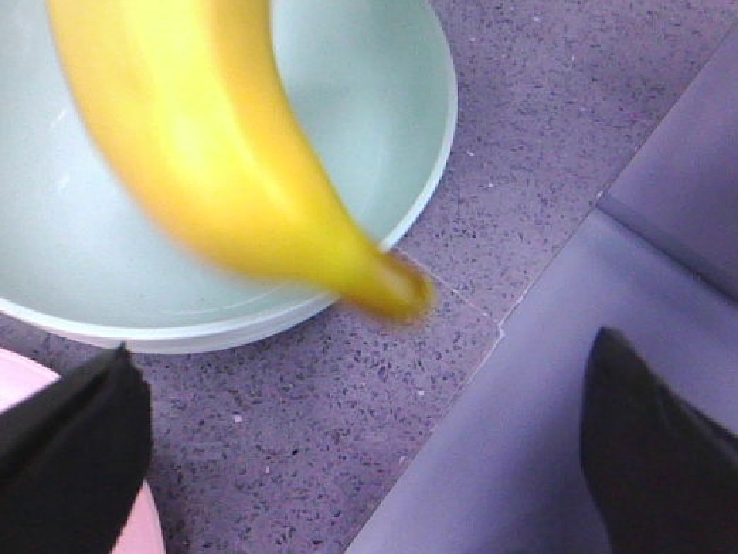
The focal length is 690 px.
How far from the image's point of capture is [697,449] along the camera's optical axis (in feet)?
0.269

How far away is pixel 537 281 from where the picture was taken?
32.8cm

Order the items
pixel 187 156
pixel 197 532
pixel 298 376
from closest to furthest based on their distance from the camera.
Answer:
pixel 187 156
pixel 197 532
pixel 298 376

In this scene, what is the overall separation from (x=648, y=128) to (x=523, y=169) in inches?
3.14

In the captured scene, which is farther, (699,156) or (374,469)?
(699,156)

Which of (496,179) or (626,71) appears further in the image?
(626,71)

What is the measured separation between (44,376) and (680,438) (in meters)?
0.233

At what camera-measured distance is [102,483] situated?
0.093 meters

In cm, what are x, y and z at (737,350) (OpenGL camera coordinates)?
(54.8, -10.9, -103.2)

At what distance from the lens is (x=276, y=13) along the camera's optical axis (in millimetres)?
311

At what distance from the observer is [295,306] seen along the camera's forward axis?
21.0 centimetres

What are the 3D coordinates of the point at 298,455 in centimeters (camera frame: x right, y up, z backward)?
(-2.8, -7.2, -28.4)

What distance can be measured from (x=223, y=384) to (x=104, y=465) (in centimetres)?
20.1

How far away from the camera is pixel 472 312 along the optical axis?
1.045ft

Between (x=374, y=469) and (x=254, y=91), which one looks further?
(x=374, y=469)

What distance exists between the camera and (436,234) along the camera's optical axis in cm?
33.3

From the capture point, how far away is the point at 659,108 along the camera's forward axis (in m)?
0.382

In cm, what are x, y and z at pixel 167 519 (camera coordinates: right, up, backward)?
(-7.5, -9.1, -26.8)

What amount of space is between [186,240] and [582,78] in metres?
0.311

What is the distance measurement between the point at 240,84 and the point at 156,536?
0.576 feet

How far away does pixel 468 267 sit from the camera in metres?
0.328

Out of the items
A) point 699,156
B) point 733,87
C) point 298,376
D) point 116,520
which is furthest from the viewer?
point 699,156

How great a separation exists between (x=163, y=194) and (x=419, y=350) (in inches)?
7.63
